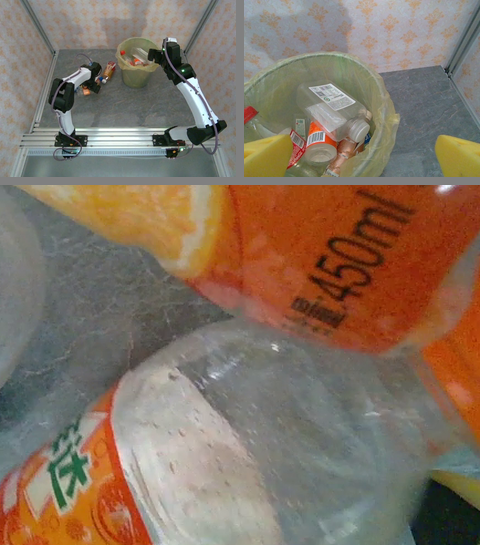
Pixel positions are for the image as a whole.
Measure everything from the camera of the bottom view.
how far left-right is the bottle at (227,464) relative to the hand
Right by 0.6 cm.

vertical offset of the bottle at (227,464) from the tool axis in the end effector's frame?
Up by 1.8 cm.

